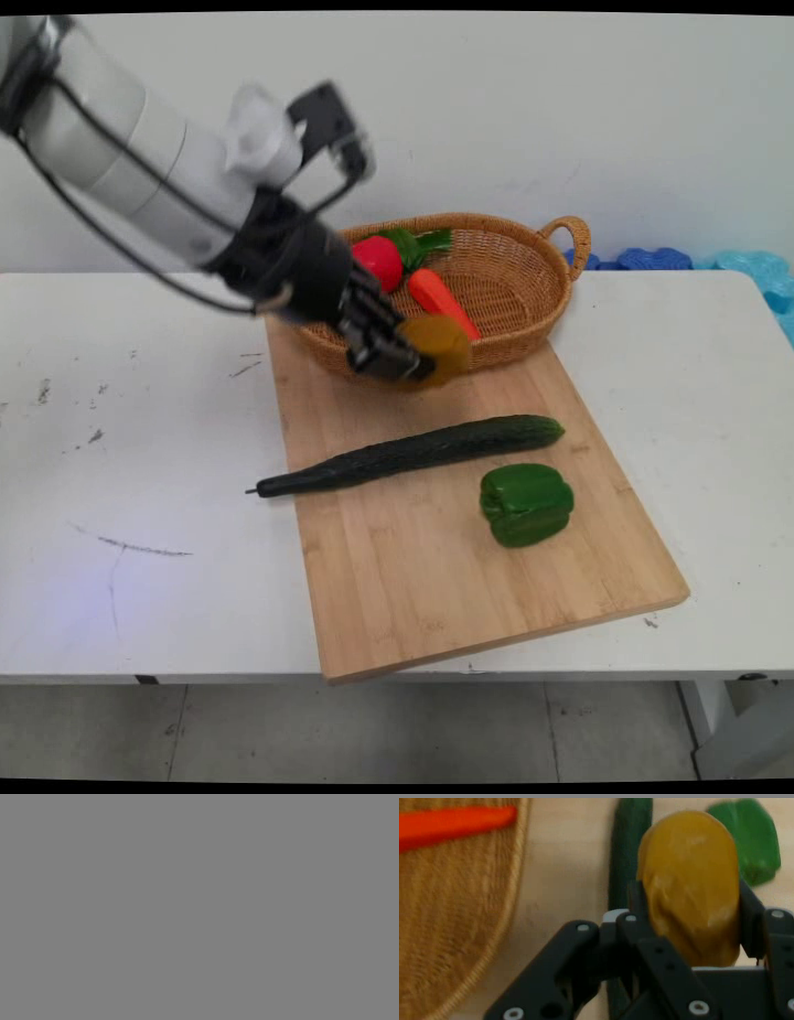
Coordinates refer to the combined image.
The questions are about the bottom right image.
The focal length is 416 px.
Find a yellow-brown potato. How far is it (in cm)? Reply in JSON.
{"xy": [691, 882], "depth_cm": 16.8}
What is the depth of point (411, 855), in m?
0.406
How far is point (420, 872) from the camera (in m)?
0.400
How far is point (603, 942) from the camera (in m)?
0.144
